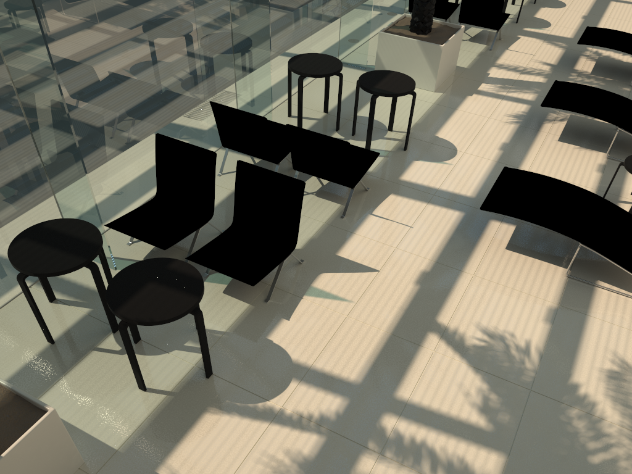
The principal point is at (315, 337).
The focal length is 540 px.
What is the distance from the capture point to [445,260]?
5390 mm

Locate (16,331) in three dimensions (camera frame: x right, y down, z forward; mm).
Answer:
(-2523, -51, 4541)

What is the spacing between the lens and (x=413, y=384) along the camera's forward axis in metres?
4.31

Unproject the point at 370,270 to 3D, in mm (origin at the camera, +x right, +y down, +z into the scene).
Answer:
(526, -654, 5242)

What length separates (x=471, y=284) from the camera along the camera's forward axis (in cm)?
516

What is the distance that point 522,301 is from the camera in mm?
5020

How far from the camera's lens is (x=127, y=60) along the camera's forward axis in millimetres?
4924

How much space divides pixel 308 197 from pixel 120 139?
2.03 m

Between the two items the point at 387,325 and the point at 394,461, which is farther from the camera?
the point at 387,325

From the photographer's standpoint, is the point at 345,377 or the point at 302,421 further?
the point at 345,377

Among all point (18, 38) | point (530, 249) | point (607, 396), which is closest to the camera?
point (18, 38)

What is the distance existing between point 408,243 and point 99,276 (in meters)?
3.02

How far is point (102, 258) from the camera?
4625mm

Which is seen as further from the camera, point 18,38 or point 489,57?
point 489,57

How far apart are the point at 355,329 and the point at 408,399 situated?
818mm

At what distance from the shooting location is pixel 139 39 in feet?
16.3

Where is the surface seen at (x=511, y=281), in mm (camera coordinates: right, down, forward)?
(1889, -536, 5204)

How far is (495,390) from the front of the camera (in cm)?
430

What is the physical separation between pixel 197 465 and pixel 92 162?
121 inches

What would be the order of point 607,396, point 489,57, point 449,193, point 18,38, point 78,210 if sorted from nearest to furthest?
point 18,38
point 607,396
point 78,210
point 449,193
point 489,57

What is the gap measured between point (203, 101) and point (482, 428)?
4.67 metres

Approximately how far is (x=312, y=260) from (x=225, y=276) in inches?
34.2

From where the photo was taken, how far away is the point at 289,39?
719 cm
